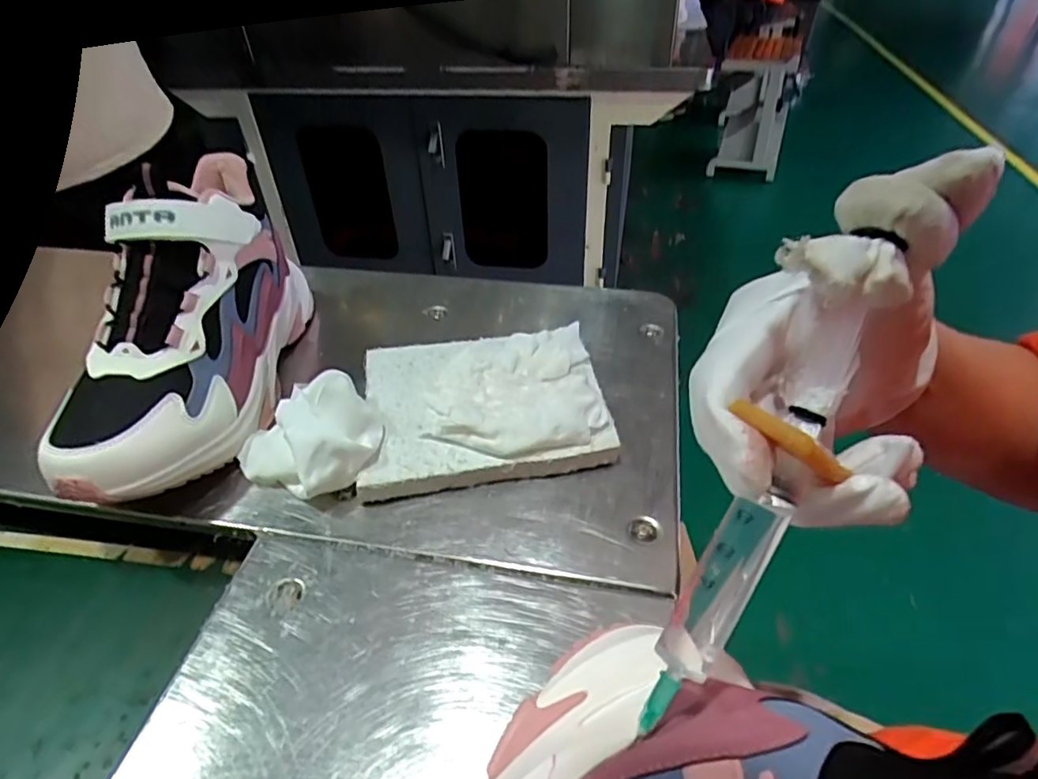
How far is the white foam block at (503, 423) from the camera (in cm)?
39.9
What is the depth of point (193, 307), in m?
0.35
